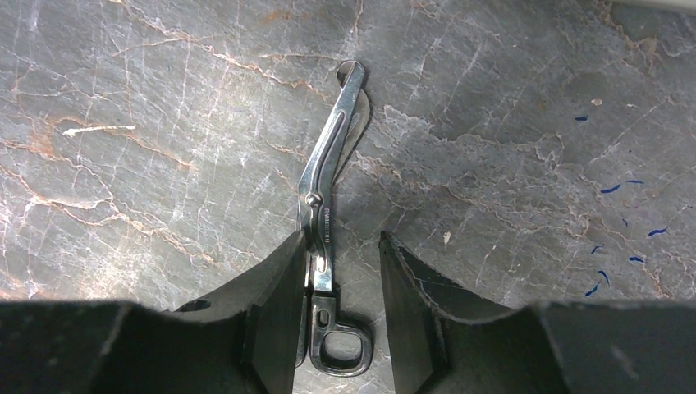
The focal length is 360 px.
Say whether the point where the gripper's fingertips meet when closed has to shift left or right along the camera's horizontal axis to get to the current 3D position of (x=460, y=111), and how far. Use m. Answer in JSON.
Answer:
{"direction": "right", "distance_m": 0.045}

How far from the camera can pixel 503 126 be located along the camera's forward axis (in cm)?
13.5

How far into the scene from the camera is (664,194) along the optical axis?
0.14 meters

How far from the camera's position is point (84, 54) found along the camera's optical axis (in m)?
0.14

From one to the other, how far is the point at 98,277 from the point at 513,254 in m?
0.20

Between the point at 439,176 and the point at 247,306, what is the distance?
0.10 metres

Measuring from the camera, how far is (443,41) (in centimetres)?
12.8

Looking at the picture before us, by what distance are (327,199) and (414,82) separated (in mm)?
58

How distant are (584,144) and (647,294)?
0.244 ft

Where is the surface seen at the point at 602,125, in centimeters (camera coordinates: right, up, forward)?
(9.6, 2.7, 13.2)

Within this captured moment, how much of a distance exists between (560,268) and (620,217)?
0.03 metres

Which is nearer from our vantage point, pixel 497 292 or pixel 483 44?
pixel 483 44

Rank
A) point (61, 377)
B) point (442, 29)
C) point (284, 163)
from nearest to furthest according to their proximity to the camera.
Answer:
1. point (61, 377)
2. point (442, 29)
3. point (284, 163)

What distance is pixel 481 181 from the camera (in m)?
0.14

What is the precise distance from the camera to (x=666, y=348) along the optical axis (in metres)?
0.03

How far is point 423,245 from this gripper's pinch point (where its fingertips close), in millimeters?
35

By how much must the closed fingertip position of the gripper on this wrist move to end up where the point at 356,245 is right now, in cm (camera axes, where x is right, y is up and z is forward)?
(0.6, -0.4, 0.7)

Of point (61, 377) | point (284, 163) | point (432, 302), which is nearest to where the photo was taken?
point (61, 377)

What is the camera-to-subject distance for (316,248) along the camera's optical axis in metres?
0.16

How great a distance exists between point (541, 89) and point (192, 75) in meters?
0.13

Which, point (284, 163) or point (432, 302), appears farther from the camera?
point (284, 163)

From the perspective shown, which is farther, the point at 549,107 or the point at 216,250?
the point at 216,250

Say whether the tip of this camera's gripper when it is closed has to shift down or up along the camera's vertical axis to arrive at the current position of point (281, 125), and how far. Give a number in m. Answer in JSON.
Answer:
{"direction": "up", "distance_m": 0.046}

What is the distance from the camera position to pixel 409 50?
0.13 m

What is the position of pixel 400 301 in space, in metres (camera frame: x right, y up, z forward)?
(0.014, -0.026, 0.090)

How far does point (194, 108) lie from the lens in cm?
14.4

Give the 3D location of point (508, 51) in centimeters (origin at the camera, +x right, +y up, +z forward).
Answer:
(5.8, 5.3, 12.7)
